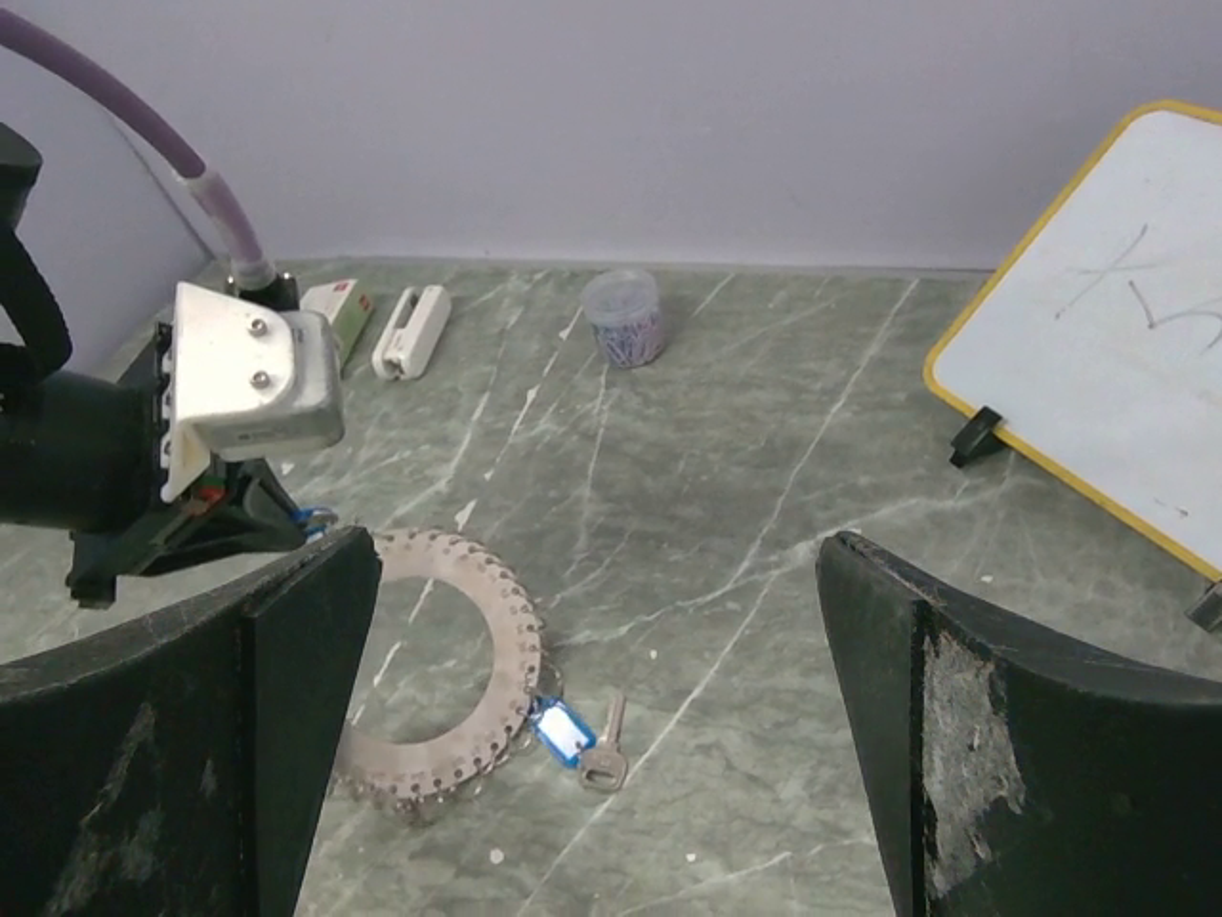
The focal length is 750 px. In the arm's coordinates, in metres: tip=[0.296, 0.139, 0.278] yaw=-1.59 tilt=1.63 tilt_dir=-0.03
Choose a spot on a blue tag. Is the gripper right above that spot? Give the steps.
Blue tag: at (562, 730)
Where the gripper would land: (747, 879)
Gap right in the picture: about -0.091 m
Gap up in the picture: about 0.075 m
Picture right, in the arm's axes = (cos(yaw), sin(yaw)) = (cos(-1.59), sin(-1.59)) = (-0.019, -1.000)
Picture up, in the arm's axes = (-sin(yaw), cos(yaw)) = (1.000, -0.019)
Move = gap right * picture right + gap up * picture up = -0.091 * (-0.019, -1.000) + 0.075 * (1.000, -0.019) = (0.077, 0.090) m
Goal = tip + move = (0.296, 0.139) + (0.077, 0.090) = (0.373, 0.229) m
Length of the move = sqrt(0.077^2 + 0.090^2) = 0.118 m
Lined up (within 0.02 m)? 0.118 >= 0.02, so no
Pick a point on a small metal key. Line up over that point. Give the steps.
Small metal key: at (604, 765)
Where the gripper would land: (747, 879)
Gap right in the picture: about -0.068 m
Gap up in the picture: about 0.056 m
Picture right, in the arm's axes = (cos(yaw), sin(yaw)) = (cos(-1.59), sin(-1.59)) = (-0.019, -1.000)
Picture up, in the arm's axes = (-sin(yaw), cos(yaw)) = (1.000, -0.019)
Move = gap right * picture right + gap up * picture up = -0.068 * (-0.019, -1.000) + 0.056 * (1.000, -0.019) = (0.057, 0.067) m
Goal = tip + move = (0.296, 0.139) + (0.057, 0.067) = (0.353, 0.206) m
Length of the move = sqrt(0.057^2 + 0.067^2) = 0.088 m
Already lined up (within 0.02 m)? 0.088 >= 0.02, so no
